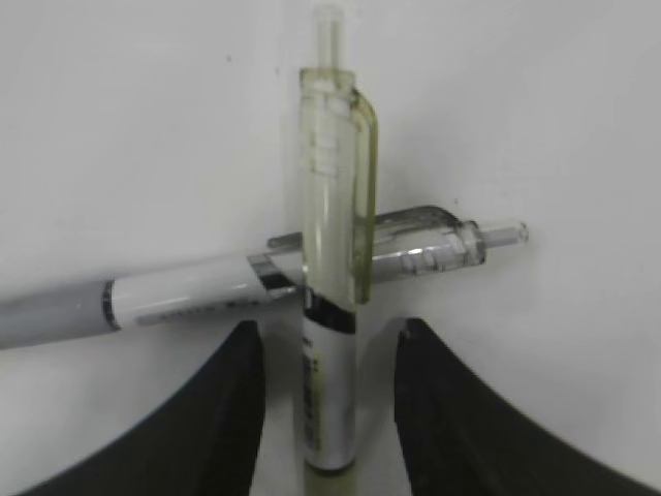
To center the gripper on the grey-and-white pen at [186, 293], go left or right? left
